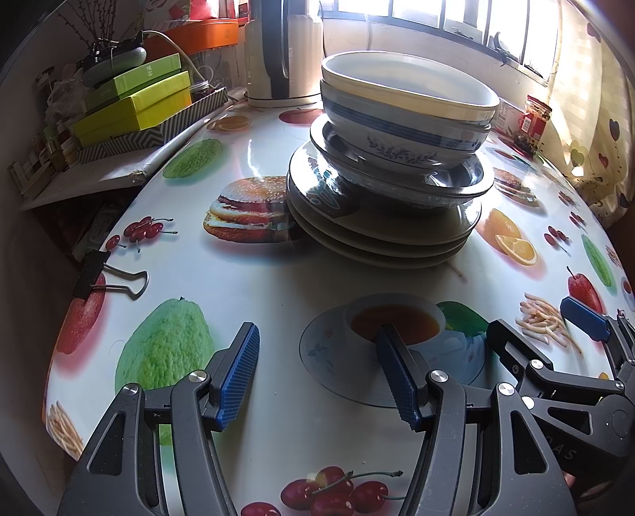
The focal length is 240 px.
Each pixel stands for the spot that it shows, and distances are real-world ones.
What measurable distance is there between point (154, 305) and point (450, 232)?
0.633 feet

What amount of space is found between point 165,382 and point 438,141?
189mm

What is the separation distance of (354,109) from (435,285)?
0.115 metres

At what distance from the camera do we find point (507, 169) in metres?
0.261

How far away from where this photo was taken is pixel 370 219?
0.439 feet

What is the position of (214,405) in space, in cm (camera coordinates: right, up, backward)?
(-3.3, -4.6, -6.6)

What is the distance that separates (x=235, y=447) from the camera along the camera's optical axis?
9.0 cm

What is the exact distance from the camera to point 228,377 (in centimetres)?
7.7

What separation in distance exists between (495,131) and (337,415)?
63.4 cm

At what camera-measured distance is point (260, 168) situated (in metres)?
0.223

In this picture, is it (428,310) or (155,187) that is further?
(155,187)

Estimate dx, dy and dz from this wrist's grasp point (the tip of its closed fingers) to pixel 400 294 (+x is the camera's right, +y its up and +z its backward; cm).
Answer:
(5.2, 1.8, -1.1)

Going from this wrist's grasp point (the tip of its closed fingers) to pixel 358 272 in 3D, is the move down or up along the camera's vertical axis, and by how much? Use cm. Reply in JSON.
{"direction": "up", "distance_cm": 3.1}

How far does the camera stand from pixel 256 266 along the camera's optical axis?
0.153 m

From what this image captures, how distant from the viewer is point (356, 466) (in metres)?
0.084

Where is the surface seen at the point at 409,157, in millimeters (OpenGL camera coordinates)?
(48, 56, -109)

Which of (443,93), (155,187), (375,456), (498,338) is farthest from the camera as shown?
(155,187)

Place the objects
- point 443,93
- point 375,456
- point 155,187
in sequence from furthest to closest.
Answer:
1. point 155,187
2. point 443,93
3. point 375,456

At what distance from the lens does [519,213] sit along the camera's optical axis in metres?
0.196

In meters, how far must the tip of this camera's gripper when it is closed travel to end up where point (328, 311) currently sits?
0.013

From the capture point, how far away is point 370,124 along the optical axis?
100 millimetres

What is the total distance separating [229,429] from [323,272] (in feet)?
0.345

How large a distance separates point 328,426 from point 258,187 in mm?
189

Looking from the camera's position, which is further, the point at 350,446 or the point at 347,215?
the point at 347,215

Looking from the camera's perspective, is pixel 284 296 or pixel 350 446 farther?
pixel 284 296

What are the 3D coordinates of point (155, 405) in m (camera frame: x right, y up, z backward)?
(-0.056, -0.048, -0.061)

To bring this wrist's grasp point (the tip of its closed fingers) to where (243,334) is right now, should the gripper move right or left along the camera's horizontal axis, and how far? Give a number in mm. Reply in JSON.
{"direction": "left", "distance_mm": 33}
